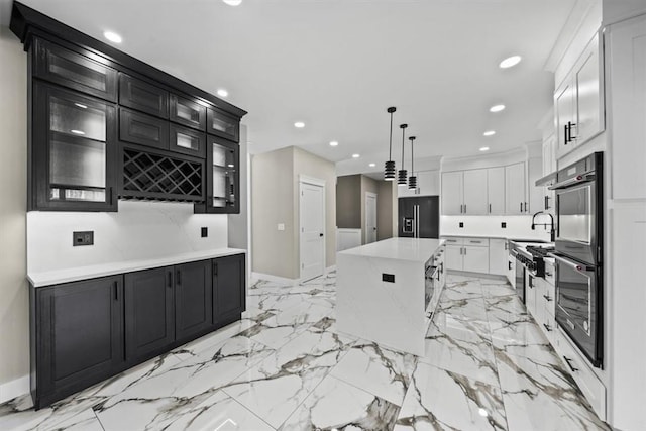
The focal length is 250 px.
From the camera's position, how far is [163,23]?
1826 mm

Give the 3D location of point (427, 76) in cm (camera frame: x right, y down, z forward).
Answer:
(103, -138, 250)

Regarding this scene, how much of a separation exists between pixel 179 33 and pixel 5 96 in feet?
4.15

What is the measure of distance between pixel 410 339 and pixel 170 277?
7.52ft

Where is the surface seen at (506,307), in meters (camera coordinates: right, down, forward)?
(2.58, 1.29, 3.56)

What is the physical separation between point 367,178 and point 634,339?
7.04 meters

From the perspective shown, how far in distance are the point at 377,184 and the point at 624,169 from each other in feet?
24.3

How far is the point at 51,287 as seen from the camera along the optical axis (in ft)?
5.51

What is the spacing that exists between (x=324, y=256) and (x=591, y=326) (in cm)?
442

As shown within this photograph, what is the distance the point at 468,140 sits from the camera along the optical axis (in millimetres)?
4594

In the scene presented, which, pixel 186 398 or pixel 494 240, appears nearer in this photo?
pixel 186 398

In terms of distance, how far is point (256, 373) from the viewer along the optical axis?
2.04 meters

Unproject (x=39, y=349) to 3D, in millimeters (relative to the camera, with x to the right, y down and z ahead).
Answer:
(-1841, 873, 1644)

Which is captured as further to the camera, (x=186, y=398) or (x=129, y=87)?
(x=129, y=87)

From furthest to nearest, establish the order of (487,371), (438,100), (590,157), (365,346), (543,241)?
(543,241), (438,100), (365,346), (487,371), (590,157)

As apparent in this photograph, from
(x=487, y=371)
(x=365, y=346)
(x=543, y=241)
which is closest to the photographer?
(x=487, y=371)

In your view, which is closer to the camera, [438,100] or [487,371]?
[487,371]

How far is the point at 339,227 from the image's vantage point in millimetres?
8086

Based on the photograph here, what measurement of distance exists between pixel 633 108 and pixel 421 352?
2.19 meters

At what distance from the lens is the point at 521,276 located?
3.50 metres

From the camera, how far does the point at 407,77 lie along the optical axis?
2523 mm

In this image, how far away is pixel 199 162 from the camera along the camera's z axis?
108 inches

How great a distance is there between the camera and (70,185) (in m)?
1.89
